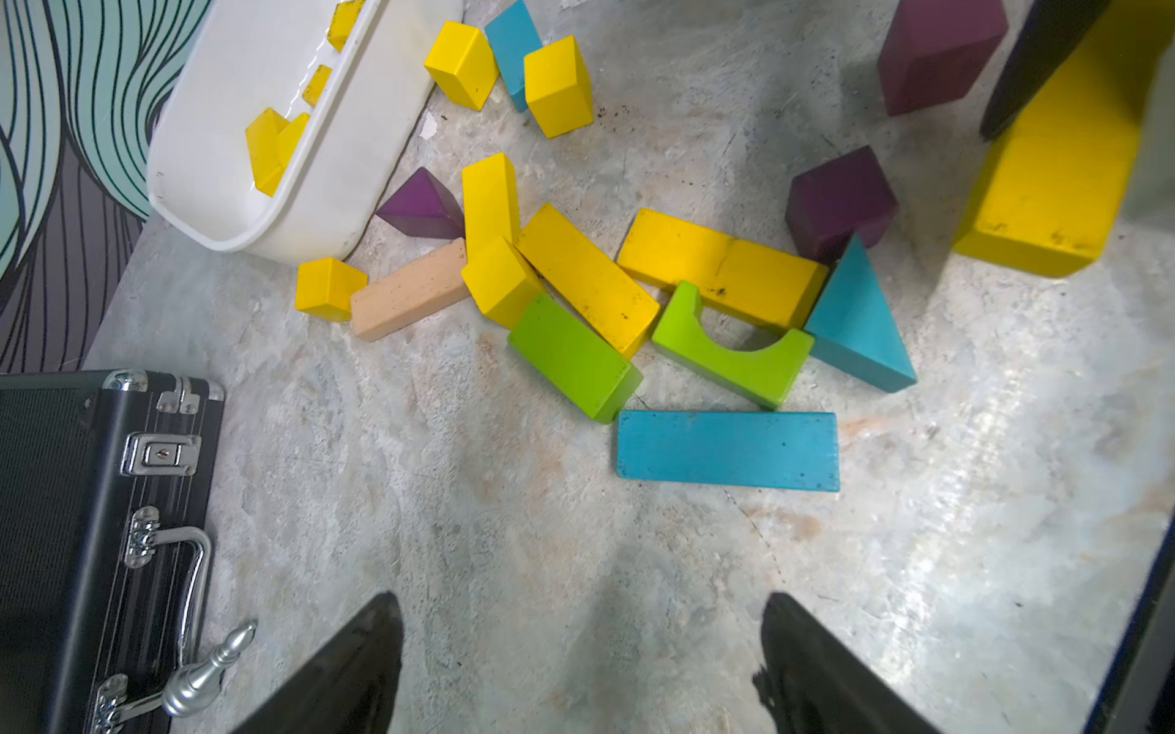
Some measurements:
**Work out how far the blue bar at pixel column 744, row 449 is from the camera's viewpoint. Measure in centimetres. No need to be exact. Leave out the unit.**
17

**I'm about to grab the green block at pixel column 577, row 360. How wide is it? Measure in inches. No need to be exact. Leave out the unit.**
1

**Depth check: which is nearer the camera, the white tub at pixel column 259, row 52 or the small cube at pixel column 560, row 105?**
small cube

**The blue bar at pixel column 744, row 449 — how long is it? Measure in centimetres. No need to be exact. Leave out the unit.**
9

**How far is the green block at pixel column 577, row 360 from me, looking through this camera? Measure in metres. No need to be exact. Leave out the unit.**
0.19

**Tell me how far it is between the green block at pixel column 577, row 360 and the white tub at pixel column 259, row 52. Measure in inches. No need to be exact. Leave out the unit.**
14

